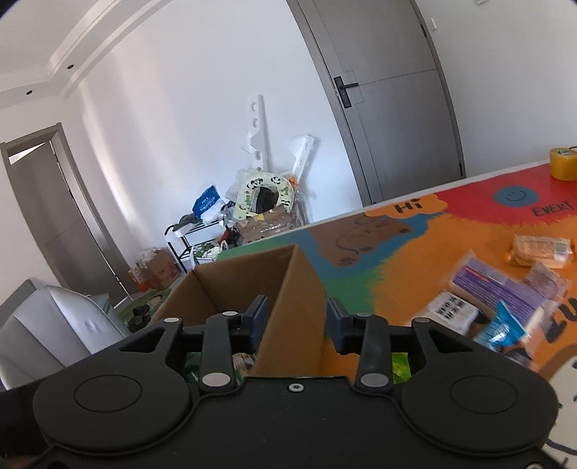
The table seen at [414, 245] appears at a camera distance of thirty-seven centimetres.
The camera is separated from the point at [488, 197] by forty centimetres.
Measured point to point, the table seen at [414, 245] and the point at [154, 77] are two hundred twenty-three centimetres apart.
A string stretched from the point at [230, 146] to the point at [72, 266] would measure two hundred five centimetres.
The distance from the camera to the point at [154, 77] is one hundred sixty-four centimetres.
